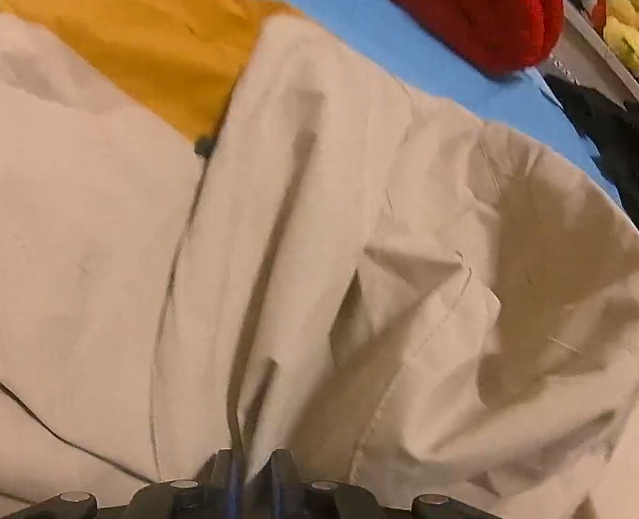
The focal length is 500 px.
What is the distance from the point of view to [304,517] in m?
0.088

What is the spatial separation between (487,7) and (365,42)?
0.229 metres

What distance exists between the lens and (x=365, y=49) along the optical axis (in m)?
0.425

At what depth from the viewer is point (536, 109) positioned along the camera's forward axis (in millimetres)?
666

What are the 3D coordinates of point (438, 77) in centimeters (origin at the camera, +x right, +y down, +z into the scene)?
(12.6, -19.1, 49.3)

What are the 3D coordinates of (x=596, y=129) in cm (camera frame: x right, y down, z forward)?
(52.5, -26.2, 83.2)

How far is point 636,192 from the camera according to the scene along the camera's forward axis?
2.542 ft

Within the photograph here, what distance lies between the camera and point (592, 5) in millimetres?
1291

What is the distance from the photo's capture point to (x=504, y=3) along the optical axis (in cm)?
53.2

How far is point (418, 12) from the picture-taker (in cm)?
56.8

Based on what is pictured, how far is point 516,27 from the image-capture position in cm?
55.5

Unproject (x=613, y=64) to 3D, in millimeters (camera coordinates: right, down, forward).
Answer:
(736, -510, 1034)

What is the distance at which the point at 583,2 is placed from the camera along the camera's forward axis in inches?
56.11
